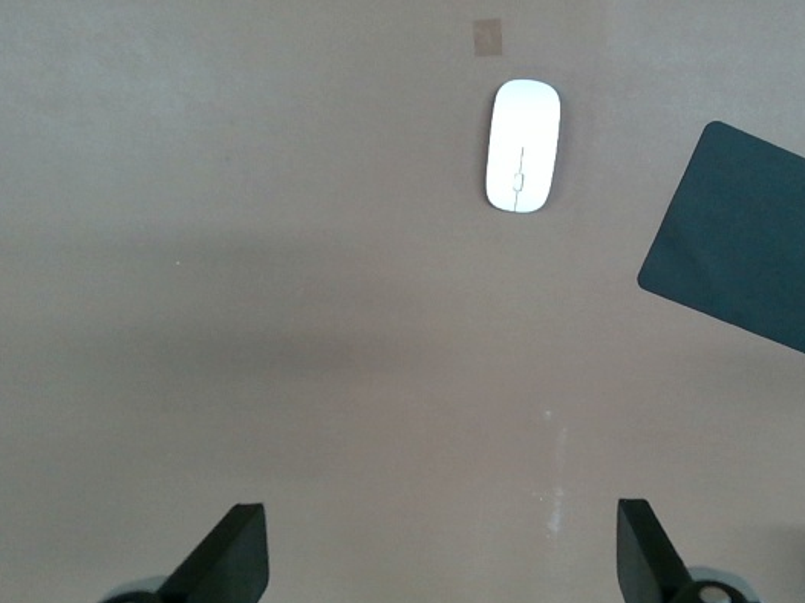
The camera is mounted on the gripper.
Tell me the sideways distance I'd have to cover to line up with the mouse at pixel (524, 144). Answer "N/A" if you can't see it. Something like 4.5 cm to the right.
